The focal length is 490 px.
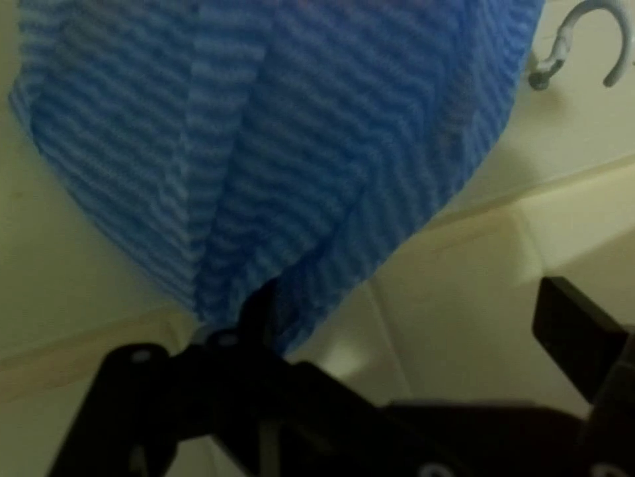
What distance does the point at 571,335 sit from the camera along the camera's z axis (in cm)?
13.9

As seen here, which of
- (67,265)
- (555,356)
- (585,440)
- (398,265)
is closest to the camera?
(585,440)

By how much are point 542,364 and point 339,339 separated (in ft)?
0.307

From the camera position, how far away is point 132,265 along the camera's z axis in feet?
0.579

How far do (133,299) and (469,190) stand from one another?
14.6 cm

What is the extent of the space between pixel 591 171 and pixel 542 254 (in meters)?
0.047

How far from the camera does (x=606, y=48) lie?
0.253 m

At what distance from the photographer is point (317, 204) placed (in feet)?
0.478

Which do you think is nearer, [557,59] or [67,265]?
[67,265]

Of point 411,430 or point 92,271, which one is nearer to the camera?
point 411,430

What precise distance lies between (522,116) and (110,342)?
0.674 ft

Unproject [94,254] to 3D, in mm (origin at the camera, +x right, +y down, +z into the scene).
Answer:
(-80, 6, 174)

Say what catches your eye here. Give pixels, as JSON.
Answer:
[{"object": "rag", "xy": [282, 145]}]

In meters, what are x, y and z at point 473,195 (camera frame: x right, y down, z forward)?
(0.069, -0.019, 0.215)

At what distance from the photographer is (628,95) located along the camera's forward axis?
0.246 metres

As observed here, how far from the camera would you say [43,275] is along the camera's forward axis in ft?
0.554

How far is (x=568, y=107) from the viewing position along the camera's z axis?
23.7 centimetres

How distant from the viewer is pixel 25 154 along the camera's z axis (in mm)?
179
